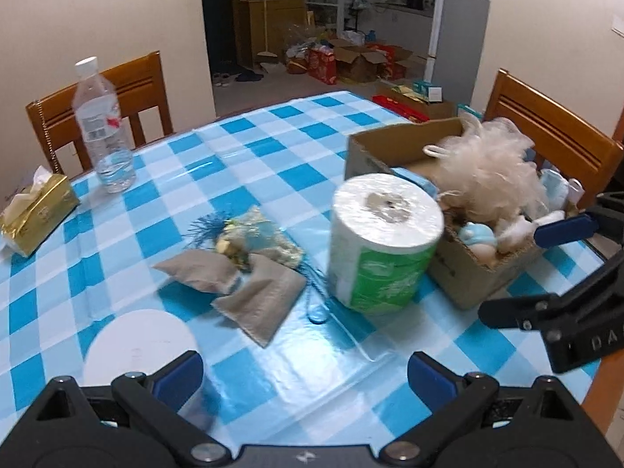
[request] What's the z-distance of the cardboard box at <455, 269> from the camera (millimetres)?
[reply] 310 millimetres
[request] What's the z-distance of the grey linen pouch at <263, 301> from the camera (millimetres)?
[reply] 313 millimetres
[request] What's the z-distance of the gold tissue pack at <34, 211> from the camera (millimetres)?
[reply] 367 millimetres
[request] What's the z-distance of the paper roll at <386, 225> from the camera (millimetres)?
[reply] 265 millimetres
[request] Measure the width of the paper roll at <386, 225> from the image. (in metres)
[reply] 0.091 metres
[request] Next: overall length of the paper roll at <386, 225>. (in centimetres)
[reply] 13.6 centimetres
